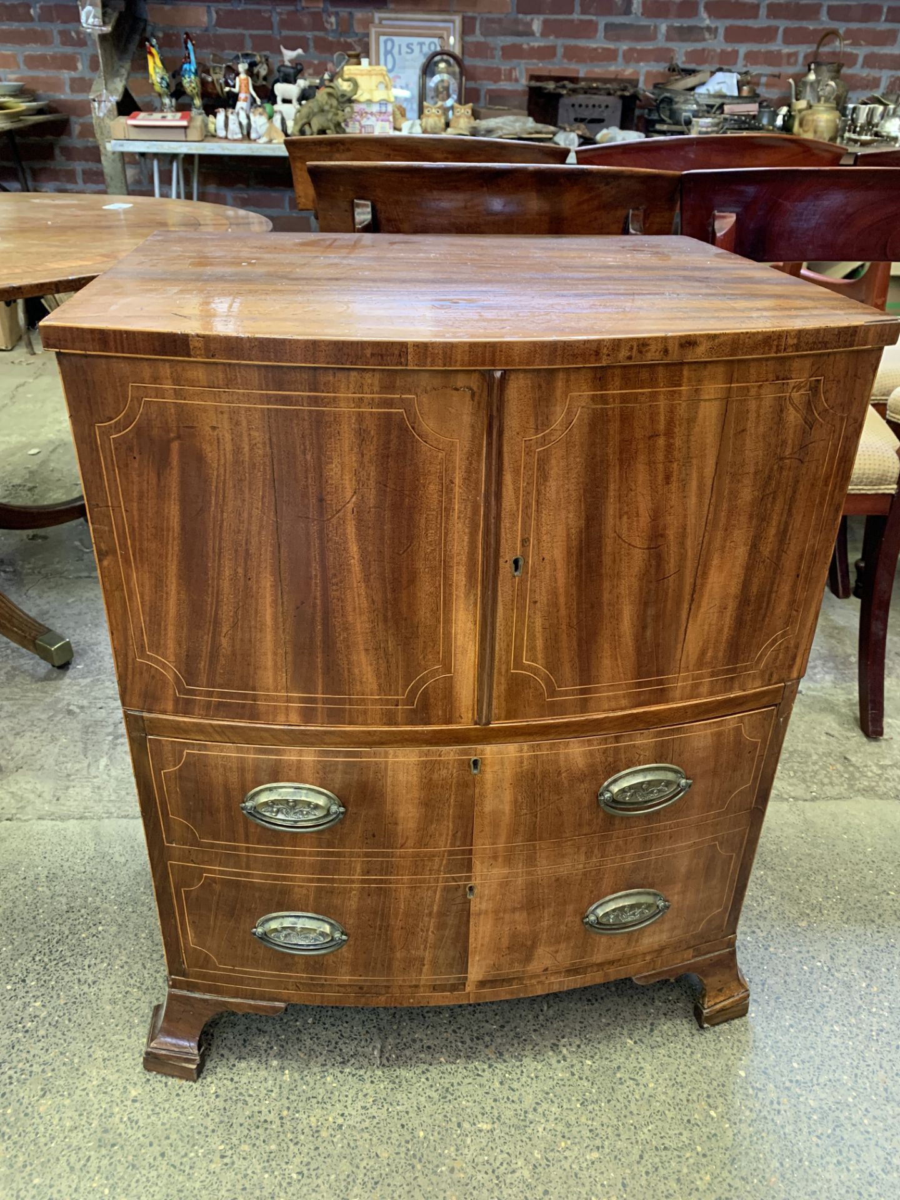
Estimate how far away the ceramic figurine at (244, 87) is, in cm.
326.8
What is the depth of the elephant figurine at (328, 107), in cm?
315.2
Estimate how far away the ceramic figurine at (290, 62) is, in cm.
336.9
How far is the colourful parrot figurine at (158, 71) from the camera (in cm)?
331.1
